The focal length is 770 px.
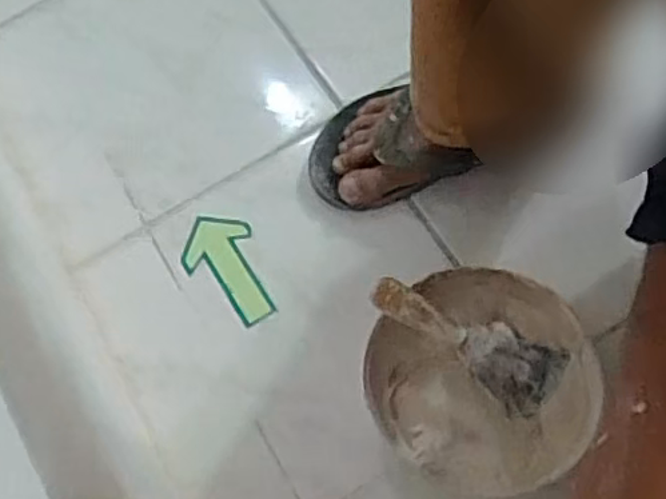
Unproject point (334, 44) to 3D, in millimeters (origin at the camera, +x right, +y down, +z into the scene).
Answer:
(1, -208, 784)

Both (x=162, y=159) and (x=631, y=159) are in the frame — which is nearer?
(x=631, y=159)

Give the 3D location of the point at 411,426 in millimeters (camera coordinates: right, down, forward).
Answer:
(62, 140, 611)

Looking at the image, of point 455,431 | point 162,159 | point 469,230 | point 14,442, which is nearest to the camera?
point 14,442

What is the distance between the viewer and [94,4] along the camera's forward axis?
0.796 meters

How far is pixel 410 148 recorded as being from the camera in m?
0.656

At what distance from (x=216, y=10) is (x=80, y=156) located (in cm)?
20.6

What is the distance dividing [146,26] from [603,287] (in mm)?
510

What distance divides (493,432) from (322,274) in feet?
0.642

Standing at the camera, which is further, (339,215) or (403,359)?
(339,215)

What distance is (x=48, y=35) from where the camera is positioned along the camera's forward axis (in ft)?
2.573

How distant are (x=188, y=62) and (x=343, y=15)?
6.48 inches

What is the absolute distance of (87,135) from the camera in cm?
74.5

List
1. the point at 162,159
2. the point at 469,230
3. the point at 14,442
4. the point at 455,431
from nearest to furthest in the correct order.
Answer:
the point at 14,442
the point at 455,431
the point at 469,230
the point at 162,159

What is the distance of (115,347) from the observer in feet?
2.189

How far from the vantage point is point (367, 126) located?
2.273ft

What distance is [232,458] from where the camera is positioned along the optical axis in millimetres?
625

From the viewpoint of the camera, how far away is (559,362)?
617mm

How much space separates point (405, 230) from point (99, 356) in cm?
29.0

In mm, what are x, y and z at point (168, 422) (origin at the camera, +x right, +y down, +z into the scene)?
(-137, 144, 637)

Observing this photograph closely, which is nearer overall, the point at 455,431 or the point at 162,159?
the point at 455,431

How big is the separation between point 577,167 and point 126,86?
0.436m

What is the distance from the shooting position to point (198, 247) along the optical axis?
0.691m
